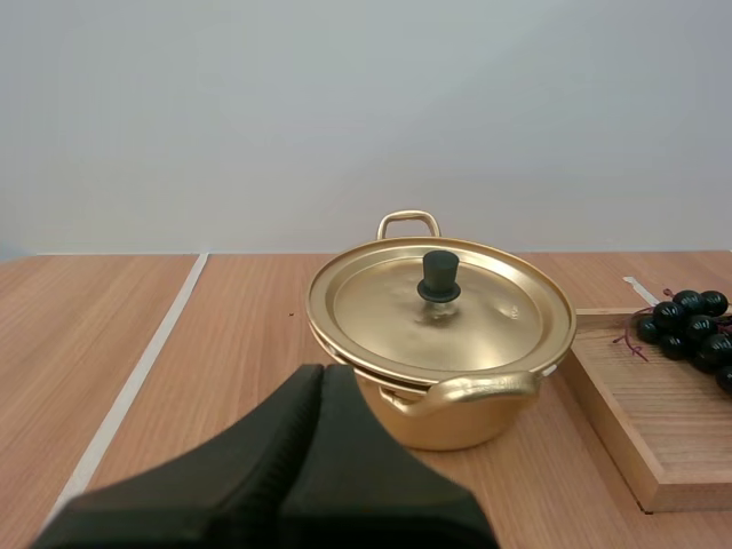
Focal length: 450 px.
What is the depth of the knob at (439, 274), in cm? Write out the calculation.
Physical span: about 3.4 cm
Edges: (439, 249), (439, 303)
Apparent span = 303 - 249 = 54 px
Depth = focal length * physical span / apparent span = 450 * 3.4 / 54 = 28.3 cm
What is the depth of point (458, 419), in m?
0.24
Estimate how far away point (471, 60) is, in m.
0.40
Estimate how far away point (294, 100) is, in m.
0.41
